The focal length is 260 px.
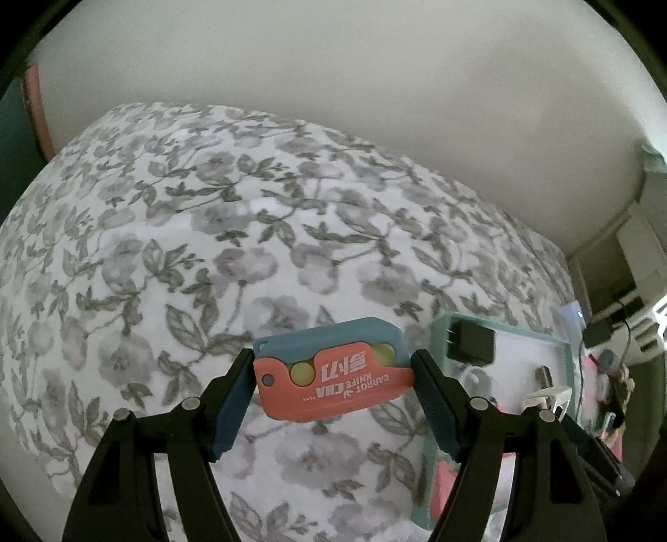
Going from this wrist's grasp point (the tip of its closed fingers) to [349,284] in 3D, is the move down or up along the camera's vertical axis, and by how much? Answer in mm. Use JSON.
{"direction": "up", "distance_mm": 38}

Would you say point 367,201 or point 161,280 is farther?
point 367,201

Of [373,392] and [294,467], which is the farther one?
[294,467]

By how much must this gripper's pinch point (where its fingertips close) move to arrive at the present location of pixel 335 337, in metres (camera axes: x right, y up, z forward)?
(0.001, 0.013, -0.021)

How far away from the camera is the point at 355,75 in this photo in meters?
0.346

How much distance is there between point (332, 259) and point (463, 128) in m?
0.383

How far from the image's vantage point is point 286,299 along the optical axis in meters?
0.249

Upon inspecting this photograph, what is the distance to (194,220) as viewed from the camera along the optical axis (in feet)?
0.845

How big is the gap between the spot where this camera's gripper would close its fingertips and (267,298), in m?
0.133

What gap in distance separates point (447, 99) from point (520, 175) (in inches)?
9.04

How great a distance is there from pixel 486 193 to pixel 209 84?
2.161ft

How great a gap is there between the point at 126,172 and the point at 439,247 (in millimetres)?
492

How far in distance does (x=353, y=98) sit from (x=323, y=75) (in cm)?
7.4

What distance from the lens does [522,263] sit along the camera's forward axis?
37.5 centimetres

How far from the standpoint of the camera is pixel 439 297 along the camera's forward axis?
0.292 metres

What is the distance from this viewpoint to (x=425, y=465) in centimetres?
19.8

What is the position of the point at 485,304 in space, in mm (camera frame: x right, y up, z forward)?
(210, -25, 305)

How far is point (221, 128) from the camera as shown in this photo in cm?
36.2

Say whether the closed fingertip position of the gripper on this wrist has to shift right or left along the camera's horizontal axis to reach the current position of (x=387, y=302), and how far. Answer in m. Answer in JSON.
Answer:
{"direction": "right", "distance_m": 0.060}

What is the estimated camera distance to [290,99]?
0.402 m

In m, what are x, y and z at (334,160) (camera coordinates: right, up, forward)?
(0.003, 0.198, 0.369)

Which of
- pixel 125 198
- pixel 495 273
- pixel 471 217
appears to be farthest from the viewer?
pixel 471 217

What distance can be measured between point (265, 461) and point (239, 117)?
532 mm

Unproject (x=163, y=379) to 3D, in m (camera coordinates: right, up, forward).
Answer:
(-0.154, -0.084, 0.185)

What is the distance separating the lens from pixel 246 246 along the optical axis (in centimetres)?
26.6

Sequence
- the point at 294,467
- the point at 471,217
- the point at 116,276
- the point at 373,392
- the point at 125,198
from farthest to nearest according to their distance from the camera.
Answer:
1. the point at 471,217
2. the point at 125,198
3. the point at 116,276
4. the point at 294,467
5. the point at 373,392

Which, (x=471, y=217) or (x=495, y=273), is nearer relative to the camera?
(x=495, y=273)
